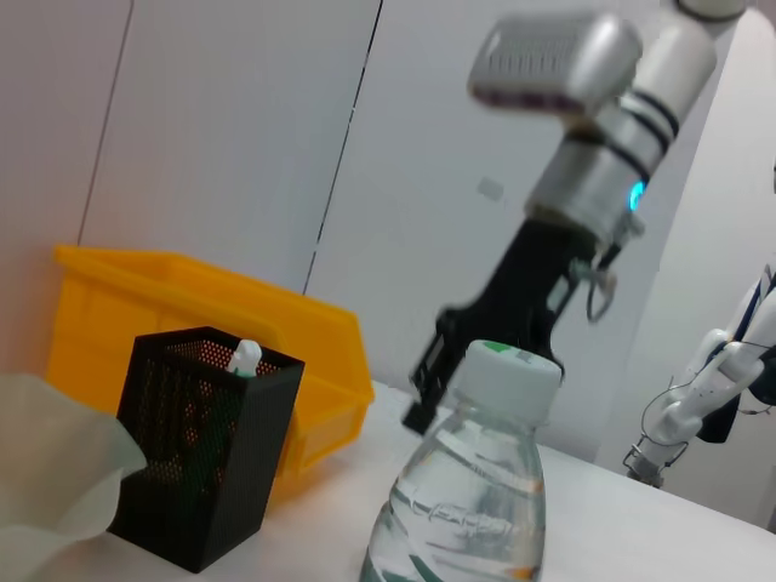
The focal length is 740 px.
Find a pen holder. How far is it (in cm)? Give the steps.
Location: (209, 427)
Edge pixels: (165, 558), (225, 333)
Size in the image = sqrt((225 - 165)^2 + (558 - 333)^2) = 233 px
Actual size ≈ 13.4 cm
Depth = focal length * actual size / size in the image = 740 * 13.4 / 233 = 42.6 cm
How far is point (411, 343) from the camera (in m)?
0.902
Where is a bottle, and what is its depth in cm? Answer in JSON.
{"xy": [462, 515], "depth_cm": 23.0}
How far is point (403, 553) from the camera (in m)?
0.235
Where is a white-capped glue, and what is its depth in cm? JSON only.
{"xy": [246, 358], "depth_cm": 40.6}
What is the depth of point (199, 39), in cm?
61.9
